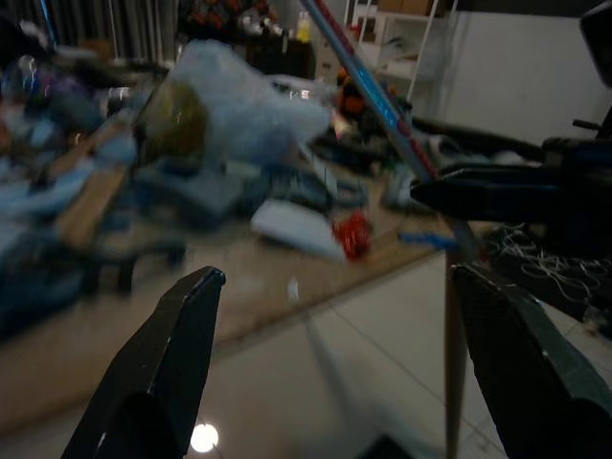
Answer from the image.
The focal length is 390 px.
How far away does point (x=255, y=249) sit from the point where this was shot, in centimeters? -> 31.9
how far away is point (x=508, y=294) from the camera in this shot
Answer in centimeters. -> 8.5
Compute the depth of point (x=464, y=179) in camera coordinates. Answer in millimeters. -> 215
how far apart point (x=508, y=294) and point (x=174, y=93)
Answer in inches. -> 14.5
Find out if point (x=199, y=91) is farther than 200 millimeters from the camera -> yes
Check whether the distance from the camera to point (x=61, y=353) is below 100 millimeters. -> no
